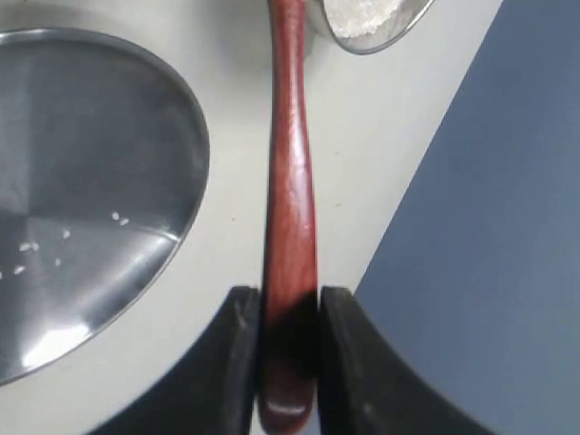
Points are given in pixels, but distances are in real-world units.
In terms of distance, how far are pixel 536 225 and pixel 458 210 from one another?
3.68 inches

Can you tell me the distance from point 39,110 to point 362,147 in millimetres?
332

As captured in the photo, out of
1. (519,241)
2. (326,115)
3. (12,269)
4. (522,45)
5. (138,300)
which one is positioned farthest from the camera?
(519,241)

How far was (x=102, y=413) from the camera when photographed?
419 mm

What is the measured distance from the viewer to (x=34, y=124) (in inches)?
9.10

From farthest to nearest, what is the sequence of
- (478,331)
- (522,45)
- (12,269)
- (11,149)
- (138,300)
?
(478,331), (522,45), (138,300), (12,269), (11,149)

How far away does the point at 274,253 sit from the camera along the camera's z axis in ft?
0.360

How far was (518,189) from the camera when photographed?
638mm

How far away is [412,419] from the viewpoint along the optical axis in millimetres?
70

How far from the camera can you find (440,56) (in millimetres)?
526

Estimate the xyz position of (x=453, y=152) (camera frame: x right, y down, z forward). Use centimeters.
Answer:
(21.1, -8.4, 66.6)

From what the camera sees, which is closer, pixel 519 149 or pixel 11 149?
pixel 11 149

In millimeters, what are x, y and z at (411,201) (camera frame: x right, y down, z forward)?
(168, -23, 714)

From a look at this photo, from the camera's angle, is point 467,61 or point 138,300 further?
point 467,61

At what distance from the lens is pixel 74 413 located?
390 millimetres

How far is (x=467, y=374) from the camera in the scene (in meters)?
0.740

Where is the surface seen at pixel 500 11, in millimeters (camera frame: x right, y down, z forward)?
(242, -238, 588)

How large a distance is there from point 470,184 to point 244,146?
404mm

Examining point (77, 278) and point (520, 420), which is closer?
point (77, 278)

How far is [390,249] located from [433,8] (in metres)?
0.374

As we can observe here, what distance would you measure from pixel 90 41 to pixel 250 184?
0.193 meters

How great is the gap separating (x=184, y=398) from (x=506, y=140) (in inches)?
24.85

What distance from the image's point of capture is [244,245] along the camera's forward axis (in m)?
0.439
